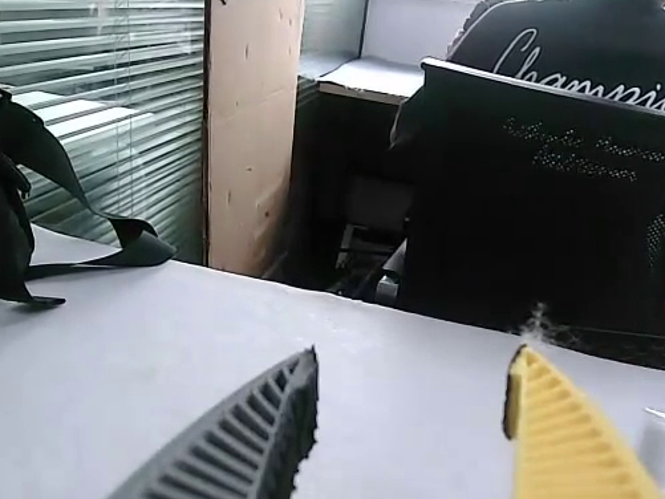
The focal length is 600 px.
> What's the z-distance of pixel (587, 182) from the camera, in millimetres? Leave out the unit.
577
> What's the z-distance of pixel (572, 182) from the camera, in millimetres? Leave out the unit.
584
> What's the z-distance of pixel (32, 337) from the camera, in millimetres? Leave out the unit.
458
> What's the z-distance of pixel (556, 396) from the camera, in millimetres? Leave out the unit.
105
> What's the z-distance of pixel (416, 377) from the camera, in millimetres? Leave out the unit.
460
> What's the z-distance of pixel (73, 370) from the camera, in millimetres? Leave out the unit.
430
